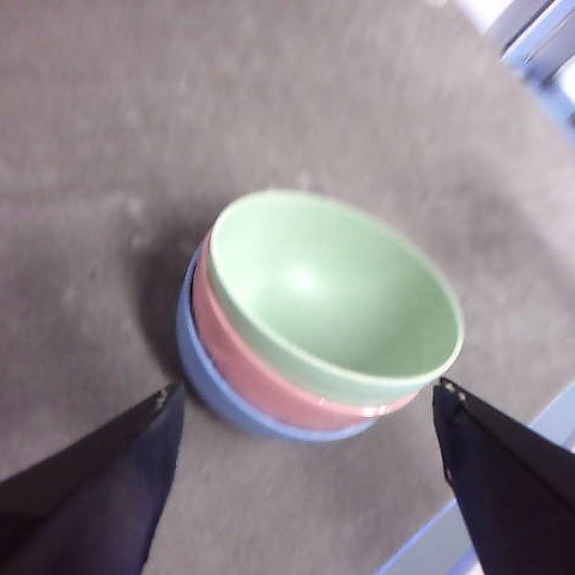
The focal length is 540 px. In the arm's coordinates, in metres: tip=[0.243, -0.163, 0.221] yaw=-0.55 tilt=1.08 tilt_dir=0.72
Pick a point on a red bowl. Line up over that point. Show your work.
Red bowl: pixel (231, 361)
Going straight down, the gripper lands at: (111, 557)
Error right in the picture ≈ 0.021 m
Error up in the picture ≈ 0.074 m
Picture right, in the arm's axes = (cos(yaw), sin(yaw)) = (cos(-0.55), sin(-0.55)) = (0.853, -0.523)
Picture up, in the arm's axes = (-sin(yaw), cos(yaw)) = (0.523, 0.853)
Move = error right × picture right + error up × picture up = 0.021 × (0.853, -0.523) + 0.074 × (0.523, 0.853) = (0.057, 0.052) m
Goal = tip + move = (0.243, -0.163) + (0.057, 0.052) = (0.300, -0.111) m
Distance to move = √(0.057² + 0.052²) = 0.077 m
Lined up before the move (within 0.02 m)? 0.077 ≥ 0.02, so no
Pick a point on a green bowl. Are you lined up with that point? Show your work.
Green bowl: pixel (331, 294)
Going straight down, the gripper lands at: (111, 557)
Error right in the picture ≈ 0.105 m
Error up in the picture ≈ 0.170 m
Picture right, in the arm's axes = (cos(yaw), sin(yaw)) = (cos(-0.55), sin(-0.55)) = (0.853, -0.523)
Picture up, in the arm's axes = (-sin(yaw), cos(yaw)) = (0.523, 0.853)
Move = error right × picture right + error up × picture up = 0.105 × (0.853, -0.523) + 0.170 × (0.523, 0.853) = (0.178, 0.090) m
Goal = tip + move = (0.243, -0.163) + (0.178, 0.090) = (0.421, -0.073) m
Distance to move = √(0.178² + 0.090²) = 0.199 m
Lined up (within 0.02 m)? 0.199 ≥ 0.02, so no
